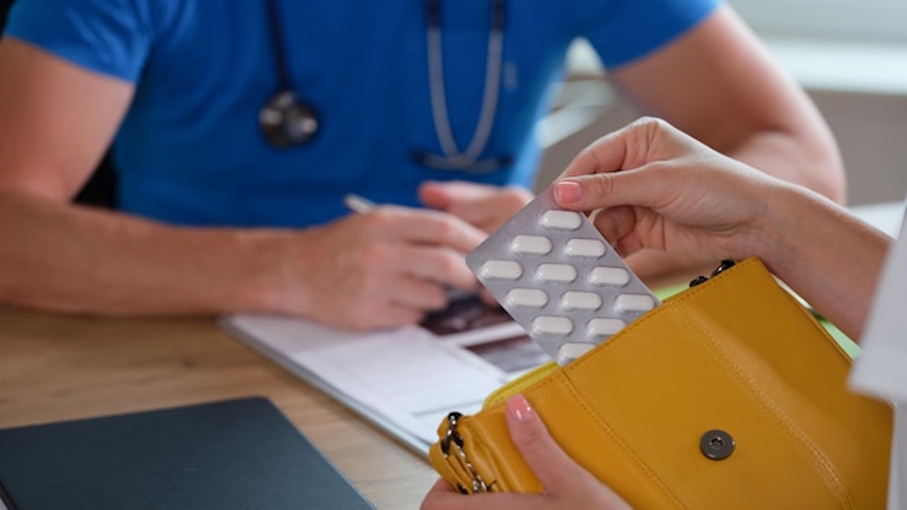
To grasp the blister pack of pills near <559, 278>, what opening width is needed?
approx. 6.2 centimetres
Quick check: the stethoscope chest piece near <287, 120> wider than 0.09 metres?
no
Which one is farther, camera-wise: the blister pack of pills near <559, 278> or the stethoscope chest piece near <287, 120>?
the stethoscope chest piece
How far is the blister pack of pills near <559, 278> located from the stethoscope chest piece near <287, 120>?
approx. 53.4 centimetres
